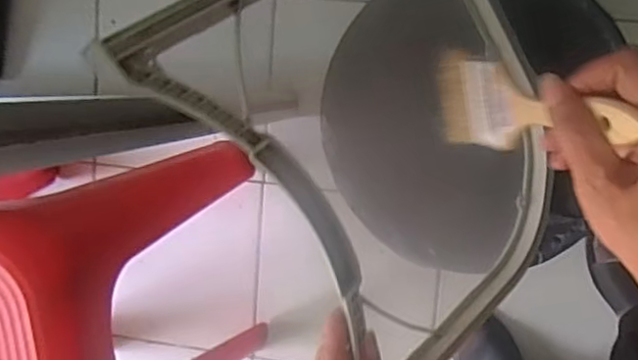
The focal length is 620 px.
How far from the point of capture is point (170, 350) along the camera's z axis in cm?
119.4

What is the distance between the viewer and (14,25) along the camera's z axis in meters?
1.149

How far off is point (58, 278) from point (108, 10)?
1.937 feet

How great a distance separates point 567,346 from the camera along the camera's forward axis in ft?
3.152

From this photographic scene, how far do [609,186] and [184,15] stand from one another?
26.2cm

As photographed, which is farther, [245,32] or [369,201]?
[245,32]

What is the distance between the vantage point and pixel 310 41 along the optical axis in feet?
3.338

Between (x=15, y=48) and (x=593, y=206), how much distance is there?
3.668 ft

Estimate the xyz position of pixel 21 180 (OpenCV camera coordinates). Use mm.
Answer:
(-484, -1, 1094)

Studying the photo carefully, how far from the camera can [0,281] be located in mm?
642

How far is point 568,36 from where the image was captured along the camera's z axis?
59.1 cm

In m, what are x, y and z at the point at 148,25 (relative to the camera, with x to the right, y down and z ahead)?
(-0.096, -0.089, 0.369)

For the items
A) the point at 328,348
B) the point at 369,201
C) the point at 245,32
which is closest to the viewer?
the point at 328,348

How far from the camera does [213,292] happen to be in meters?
1.191

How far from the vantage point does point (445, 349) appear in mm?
455

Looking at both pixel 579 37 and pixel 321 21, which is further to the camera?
pixel 321 21

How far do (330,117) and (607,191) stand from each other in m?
0.401

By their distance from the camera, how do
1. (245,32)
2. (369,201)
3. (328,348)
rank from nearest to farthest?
(328,348)
(369,201)
(245,32)

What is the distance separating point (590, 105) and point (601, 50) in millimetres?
340

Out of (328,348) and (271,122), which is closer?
(328,348)

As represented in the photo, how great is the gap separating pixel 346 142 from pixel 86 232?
284 mm

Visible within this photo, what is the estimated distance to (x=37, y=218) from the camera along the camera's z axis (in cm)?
64.5

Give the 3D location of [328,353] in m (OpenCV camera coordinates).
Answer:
(0.009, 0.114, 0.414)
